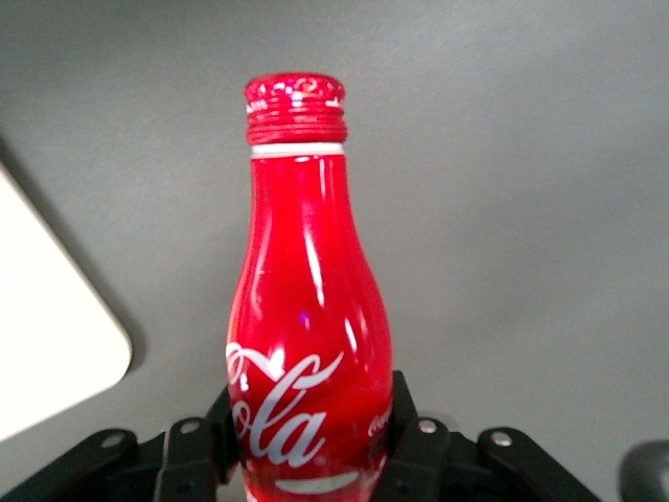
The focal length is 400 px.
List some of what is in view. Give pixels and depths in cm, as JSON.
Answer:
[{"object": "coke bottle", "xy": [308, 344], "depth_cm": 10.1}, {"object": "tray", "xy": [47, 344], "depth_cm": 34.1}]

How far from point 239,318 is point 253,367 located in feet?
0.045

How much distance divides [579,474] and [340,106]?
0.444m

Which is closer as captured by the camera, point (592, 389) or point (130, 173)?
point (130, 173)

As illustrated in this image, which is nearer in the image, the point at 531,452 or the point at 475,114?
the point at 531,452

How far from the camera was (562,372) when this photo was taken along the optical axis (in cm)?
35.5

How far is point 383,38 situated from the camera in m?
0.281

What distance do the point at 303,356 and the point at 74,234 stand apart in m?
0.297

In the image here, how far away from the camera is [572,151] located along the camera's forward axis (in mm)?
303

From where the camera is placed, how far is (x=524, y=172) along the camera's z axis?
307mm

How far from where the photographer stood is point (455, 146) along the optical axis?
301 millimetres

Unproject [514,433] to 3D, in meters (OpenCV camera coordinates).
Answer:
(0.044, 0.046, 0.100)

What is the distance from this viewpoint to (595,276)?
13.02 inches

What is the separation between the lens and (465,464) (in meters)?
0.097

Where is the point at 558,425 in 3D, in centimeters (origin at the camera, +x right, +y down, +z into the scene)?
(20.3, 16.1, 37.0)

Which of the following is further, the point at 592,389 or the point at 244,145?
the point at 592,389

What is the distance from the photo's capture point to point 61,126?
0.968 feet

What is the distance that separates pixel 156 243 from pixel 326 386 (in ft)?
0.861
